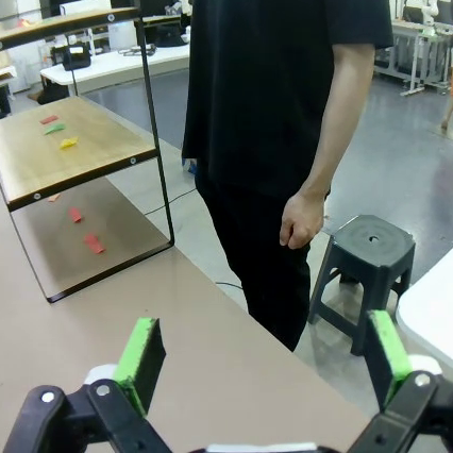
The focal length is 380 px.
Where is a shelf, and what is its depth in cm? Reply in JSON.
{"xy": [94, 155], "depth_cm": 48.4}
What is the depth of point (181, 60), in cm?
192.7
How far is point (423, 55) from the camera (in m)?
4.190
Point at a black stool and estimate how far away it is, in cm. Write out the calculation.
Position in the image: (365, 252)
Endpoints: (325, 254), (387, 298)
Size in pixels = sqrt((387 - 325)**2 + (298 - 254)**2) = 76 px
Physical size ~ 26.5 cm
Depth = focal length * physical size / size in pixels = 380 * 26.5 / 76 = 132.5 cm
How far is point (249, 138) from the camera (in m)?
0.696
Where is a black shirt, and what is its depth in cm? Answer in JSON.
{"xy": [274, 70], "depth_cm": 61.3}
